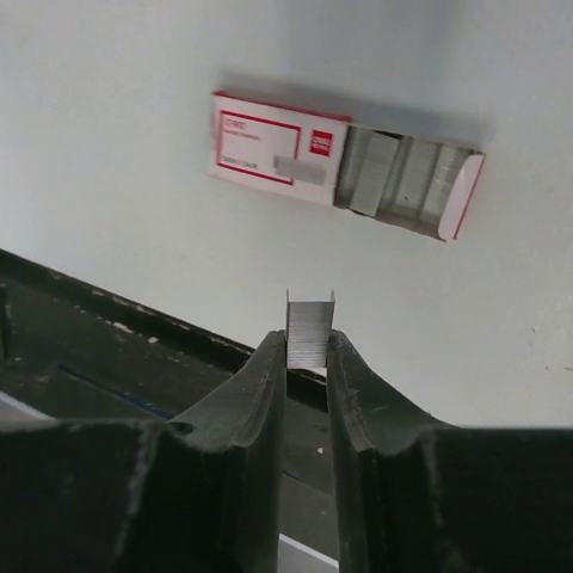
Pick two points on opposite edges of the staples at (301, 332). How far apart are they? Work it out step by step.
Physical size ~ 1.2 cm
Endpoints: (285, 332), (328, 334)
Size in pixels = sqrt((328 - 285)**2 + (334 - 332)**2) = 43 px
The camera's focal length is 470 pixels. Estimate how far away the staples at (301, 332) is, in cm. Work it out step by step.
Depth = focal length * physical size / size in pixels = 470 * 1.2 / 43 = 13.1 cm
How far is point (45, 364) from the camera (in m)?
0.359
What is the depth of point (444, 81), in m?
0.190
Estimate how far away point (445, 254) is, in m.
0.218
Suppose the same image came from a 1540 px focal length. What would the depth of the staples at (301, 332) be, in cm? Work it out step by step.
Depth = focal length * physical size / size in pixels = 1540 * 1.2 / 43 = 43.0 cm
